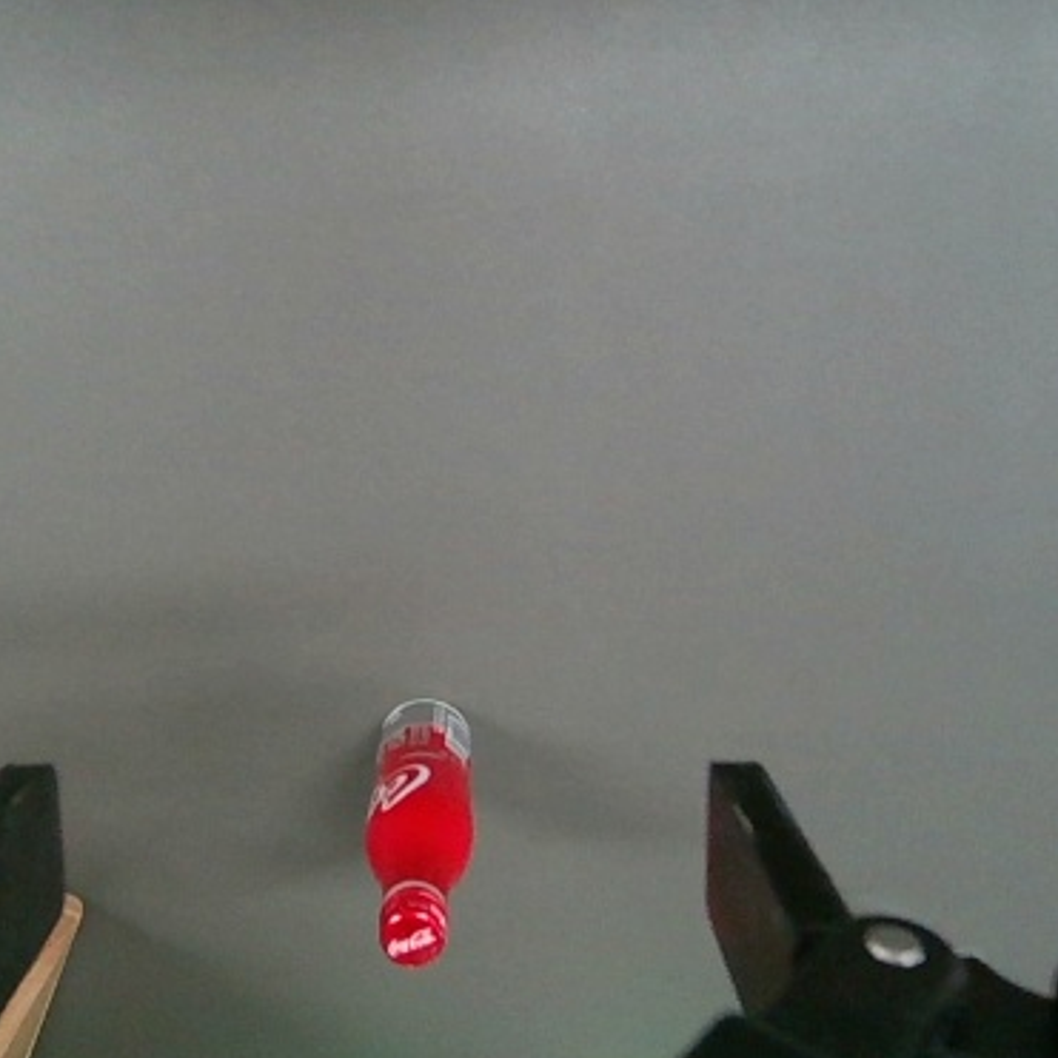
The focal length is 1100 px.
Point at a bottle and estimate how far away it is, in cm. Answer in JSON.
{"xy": [417, 819], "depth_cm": 51.3}
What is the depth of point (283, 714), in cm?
63.4
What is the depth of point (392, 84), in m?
0.589
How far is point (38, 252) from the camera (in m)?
0.599
